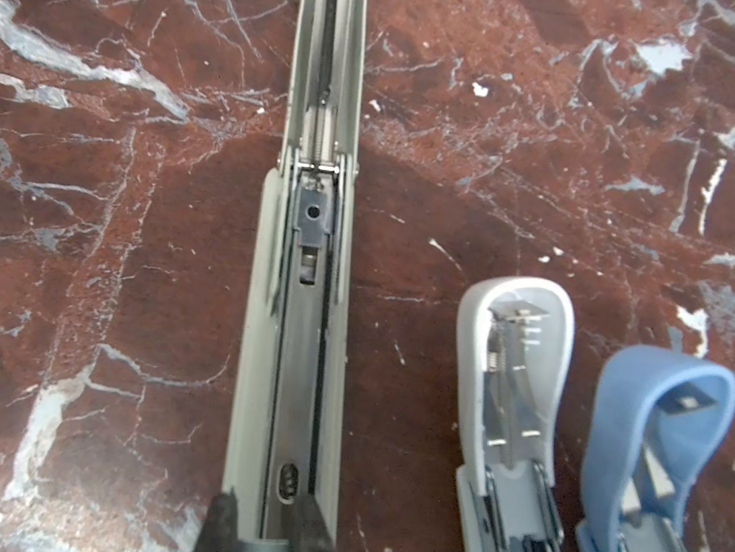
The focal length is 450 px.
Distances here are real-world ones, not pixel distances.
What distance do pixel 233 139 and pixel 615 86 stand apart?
0.503 feet

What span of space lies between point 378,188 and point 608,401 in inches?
3.56

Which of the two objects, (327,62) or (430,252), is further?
(430,252)

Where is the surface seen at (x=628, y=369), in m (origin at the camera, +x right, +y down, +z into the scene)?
(0.063, 0.022, 0.135)

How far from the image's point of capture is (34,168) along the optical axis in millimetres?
141

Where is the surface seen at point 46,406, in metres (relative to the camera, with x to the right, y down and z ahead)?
(-0.104, 0.041, 0.130)

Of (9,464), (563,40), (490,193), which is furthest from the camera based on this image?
(563,40)

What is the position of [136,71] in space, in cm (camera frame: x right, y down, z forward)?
(-8.9, -7.4, 15.8)

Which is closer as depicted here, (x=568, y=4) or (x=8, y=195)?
(x=8, y=195)

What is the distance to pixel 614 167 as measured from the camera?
0.199 metres

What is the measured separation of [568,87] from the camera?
7.94 inches

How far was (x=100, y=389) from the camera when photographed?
0.135 meters

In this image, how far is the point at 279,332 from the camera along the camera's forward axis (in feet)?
0.409

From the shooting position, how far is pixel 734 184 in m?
0.210

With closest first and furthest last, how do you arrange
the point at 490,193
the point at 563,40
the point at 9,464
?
the point at 9,464
the point at 490,193
the point at 563,40

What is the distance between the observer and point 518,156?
19.0 centimetres

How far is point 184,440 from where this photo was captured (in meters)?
0.140

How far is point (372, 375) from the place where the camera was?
6.30 inches

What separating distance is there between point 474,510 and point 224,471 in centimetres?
7.8

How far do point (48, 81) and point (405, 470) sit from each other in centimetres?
18.4

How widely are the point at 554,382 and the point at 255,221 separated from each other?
0.102 metres

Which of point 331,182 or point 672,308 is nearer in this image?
point 331,182

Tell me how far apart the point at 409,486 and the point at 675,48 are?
0.641 ft
